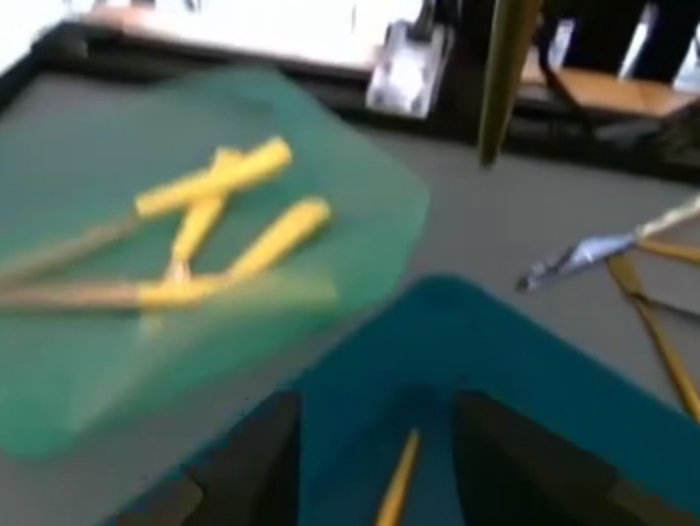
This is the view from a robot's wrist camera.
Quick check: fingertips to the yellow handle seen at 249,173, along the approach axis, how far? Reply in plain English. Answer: The yellow handle seen at 249,173: 342 millimetres.
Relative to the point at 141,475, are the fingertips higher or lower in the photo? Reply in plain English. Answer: The fingertips are higher in the photo.
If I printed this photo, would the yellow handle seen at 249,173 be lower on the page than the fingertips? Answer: No.
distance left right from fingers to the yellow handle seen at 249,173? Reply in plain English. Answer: My estimate is 55 millimetres left.
